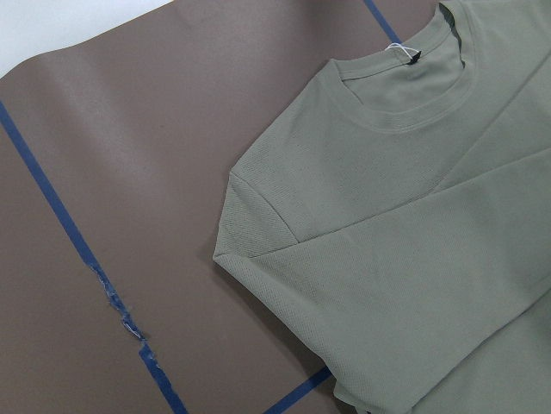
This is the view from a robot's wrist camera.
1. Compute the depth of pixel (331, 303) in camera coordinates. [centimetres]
I'd estimate 38.7 centimetres.
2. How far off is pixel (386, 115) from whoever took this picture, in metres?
Approximately 0.436 metres.
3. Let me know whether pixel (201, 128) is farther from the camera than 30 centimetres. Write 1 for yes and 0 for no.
1
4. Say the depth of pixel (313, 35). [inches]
It's 17.4 inches away.
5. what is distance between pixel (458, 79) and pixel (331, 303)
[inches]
They're about 11.6 inches apart.
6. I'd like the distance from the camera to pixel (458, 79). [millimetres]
About 458 millimetres from the camera.
